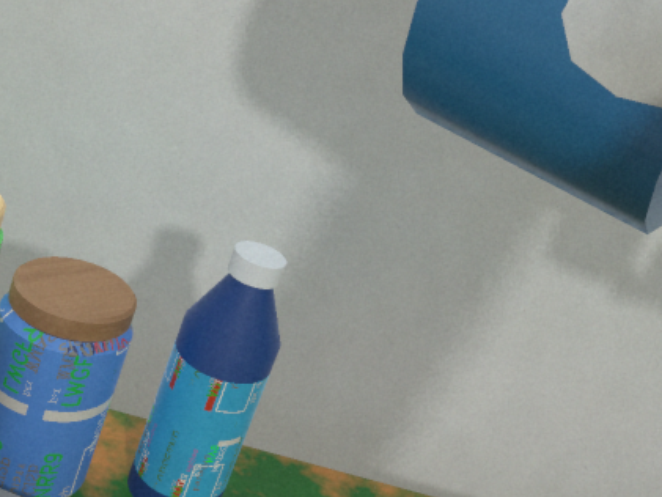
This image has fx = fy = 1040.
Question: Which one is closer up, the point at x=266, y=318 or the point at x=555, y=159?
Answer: the point at x=555, y=159

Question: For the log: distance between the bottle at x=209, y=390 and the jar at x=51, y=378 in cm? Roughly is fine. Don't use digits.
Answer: nine centimetres

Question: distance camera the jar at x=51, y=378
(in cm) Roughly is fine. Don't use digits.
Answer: fifty-four centimetres

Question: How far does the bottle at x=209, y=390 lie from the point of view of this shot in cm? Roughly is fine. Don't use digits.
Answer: fifty-eight centimetres

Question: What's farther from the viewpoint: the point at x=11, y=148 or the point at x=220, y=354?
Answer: the point at x=11, y=148

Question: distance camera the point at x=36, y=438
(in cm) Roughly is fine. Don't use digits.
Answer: fifty-six centimetres

